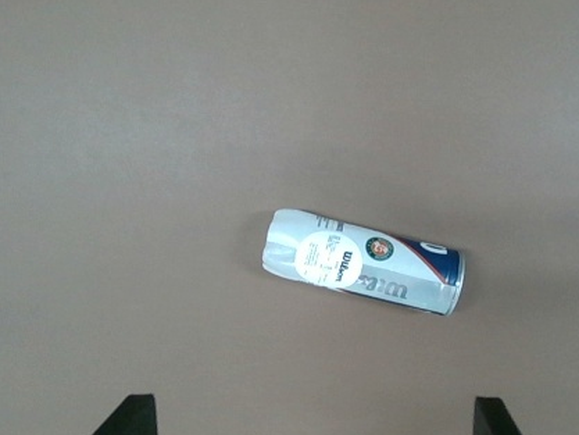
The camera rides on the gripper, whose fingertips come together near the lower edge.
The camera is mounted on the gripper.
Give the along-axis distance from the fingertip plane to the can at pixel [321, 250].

15.8 inches.

